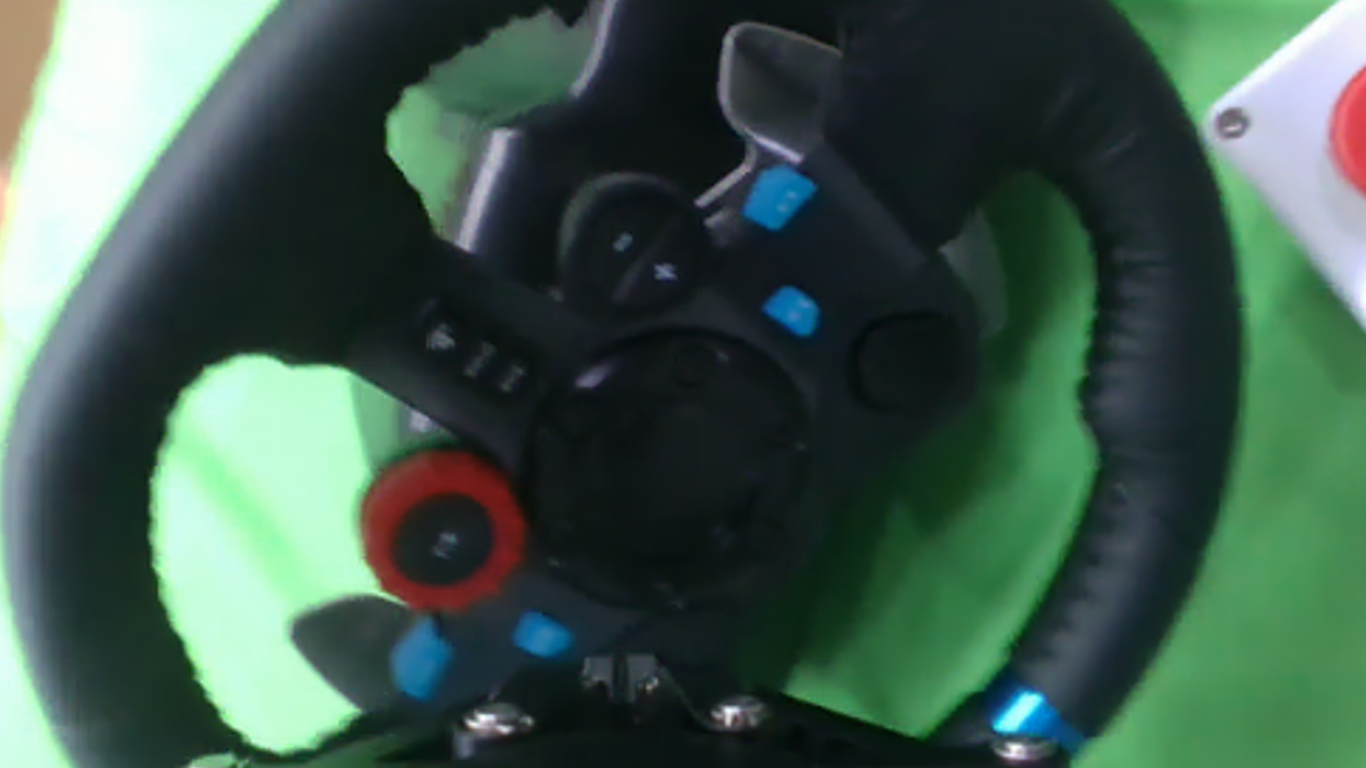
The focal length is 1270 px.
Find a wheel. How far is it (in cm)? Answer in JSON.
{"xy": [153, 258], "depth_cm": 22.9}
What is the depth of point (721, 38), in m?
0.319
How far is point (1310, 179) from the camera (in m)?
0.297
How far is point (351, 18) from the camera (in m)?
0.226
